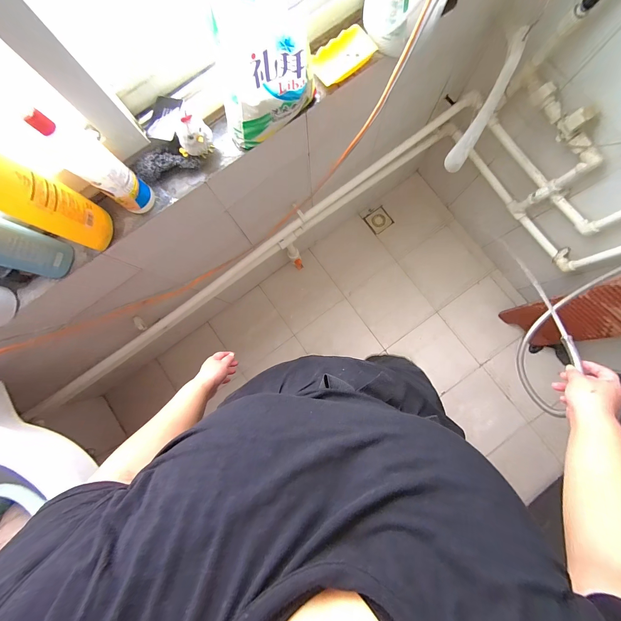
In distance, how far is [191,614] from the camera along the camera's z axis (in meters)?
0.128

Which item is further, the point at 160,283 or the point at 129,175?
the point at 160,283

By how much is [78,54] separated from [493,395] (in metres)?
1.588

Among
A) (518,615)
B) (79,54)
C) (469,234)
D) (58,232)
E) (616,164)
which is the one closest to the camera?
(518,615)

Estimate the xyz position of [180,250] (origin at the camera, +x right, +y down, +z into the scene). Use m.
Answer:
(-0.381, -0.174, 0.783)

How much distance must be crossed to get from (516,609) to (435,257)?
1.365 metres

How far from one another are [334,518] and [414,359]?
3.882 ft

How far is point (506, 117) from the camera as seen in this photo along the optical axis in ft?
2.690

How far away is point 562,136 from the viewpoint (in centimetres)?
69.7

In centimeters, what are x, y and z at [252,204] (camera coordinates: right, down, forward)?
(-15.7, -28.8, 73.0)

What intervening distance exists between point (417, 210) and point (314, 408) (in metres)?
1.327

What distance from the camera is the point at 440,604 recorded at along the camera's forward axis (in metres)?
0.130

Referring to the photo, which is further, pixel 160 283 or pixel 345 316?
pixel 345 316

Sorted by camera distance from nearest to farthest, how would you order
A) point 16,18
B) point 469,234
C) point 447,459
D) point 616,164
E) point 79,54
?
point 447,459 < point 16,18 < point 79,54 < point 616,164 < point 469,234

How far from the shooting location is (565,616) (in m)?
0.133

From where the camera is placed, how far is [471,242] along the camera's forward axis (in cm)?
125.8

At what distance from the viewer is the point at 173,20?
52.8 cm

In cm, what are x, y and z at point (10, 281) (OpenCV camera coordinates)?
(-58.9, -5.7, 52.5)

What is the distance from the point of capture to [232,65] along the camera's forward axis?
404 mm

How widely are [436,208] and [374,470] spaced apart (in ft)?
4.533

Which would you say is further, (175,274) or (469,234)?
(469,234)

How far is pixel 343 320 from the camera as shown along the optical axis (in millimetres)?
1284

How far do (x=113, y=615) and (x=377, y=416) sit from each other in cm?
18.5
